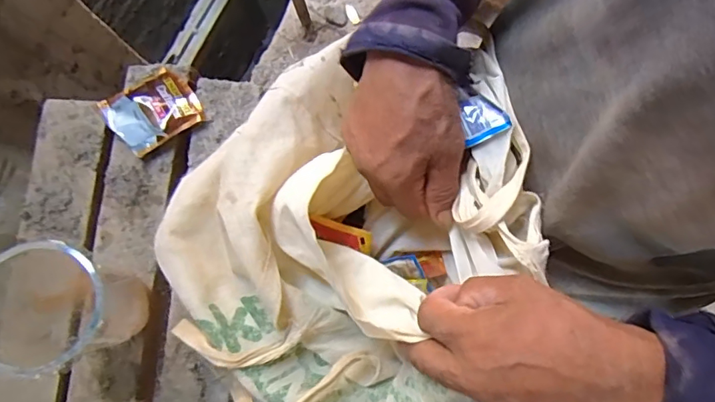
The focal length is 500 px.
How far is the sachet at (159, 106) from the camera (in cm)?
50.5
